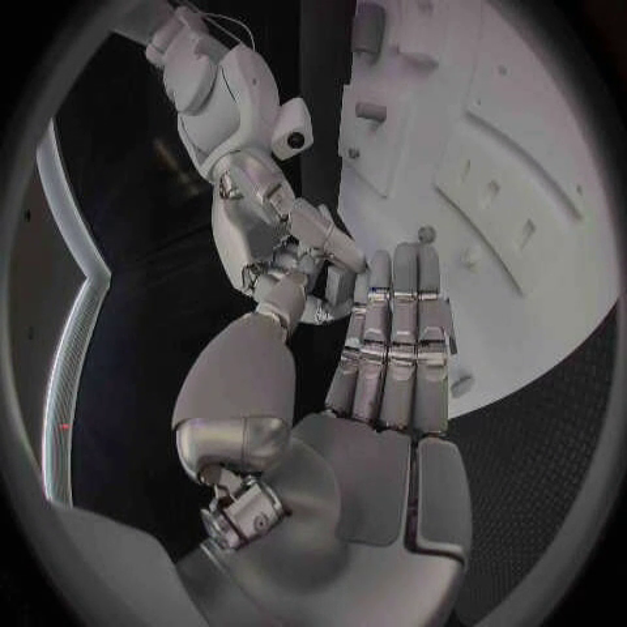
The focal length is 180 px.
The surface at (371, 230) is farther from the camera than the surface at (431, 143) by 14.9cm.
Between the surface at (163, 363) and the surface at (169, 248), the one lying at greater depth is the surface at (169, 248).
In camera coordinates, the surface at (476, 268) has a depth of 11.8cm.
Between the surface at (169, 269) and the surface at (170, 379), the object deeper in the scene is the surface at (169, 269).
